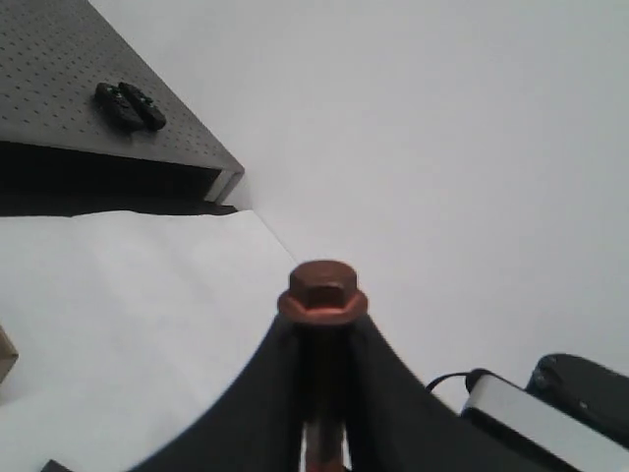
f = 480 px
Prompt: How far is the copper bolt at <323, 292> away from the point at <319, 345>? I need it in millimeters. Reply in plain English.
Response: Taking depth into account, the copper bolt at <323, 292> and the point at <319, 345> are 11 millimeters apart.

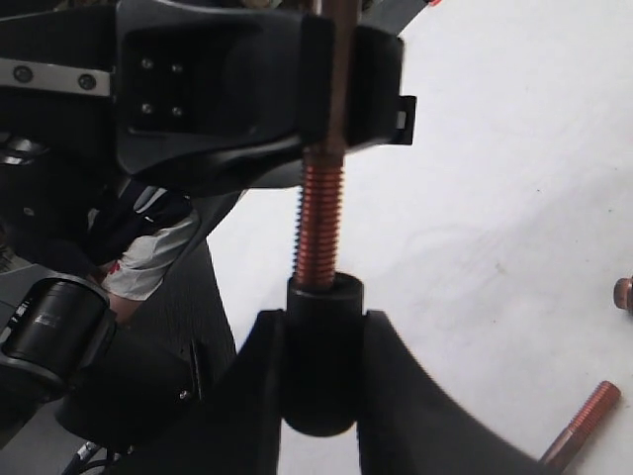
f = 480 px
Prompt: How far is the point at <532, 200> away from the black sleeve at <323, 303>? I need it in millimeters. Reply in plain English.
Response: Taking depth into account, the point at <532, 200> and the black sleeve at <323, 303> are 264 millimeters apart.

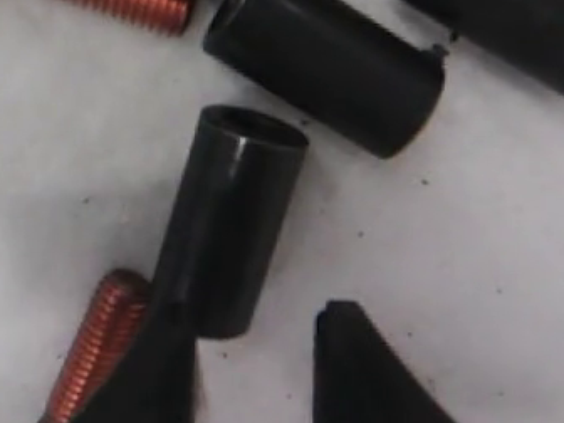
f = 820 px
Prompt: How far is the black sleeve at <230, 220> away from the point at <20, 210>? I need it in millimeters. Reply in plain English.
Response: Taking depth into account, the black sleeve at <230, 220> and the point at <20, 210> are 40 millimeters apart.

